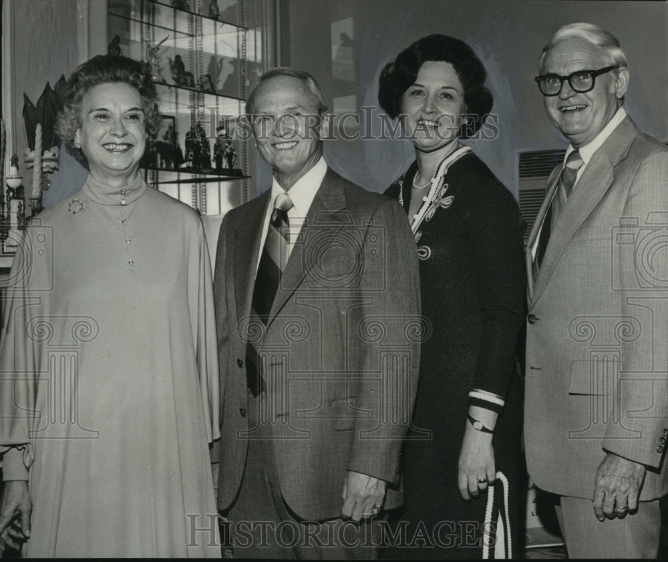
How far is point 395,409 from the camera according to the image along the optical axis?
2.38 m

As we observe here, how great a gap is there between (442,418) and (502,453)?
22 cm

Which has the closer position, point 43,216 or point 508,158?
point 43,216

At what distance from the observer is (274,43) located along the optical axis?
3.13 meters

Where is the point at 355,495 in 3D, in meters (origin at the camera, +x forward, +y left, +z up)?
(2.32, -0.06, -0.66)

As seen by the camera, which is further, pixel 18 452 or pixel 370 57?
pixel 370 57

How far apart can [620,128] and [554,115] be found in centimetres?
22

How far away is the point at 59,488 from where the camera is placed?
2479 mm

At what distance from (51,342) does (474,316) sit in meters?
1.39

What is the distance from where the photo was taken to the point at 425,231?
8.16 ft

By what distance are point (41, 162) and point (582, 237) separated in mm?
2127

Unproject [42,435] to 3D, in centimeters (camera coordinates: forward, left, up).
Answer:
(249, 96, -51)

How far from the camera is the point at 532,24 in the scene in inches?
119

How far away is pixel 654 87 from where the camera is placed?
2.91 metres

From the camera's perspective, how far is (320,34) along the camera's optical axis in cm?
309

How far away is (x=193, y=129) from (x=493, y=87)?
4.02 ft

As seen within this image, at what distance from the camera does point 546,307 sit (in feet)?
8.08

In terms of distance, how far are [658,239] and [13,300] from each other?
212 centimetres

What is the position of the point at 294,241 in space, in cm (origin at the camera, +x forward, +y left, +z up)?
(248, 13, 13)

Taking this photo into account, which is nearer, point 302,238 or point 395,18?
point 302,238

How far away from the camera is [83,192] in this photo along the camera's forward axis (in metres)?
2.52
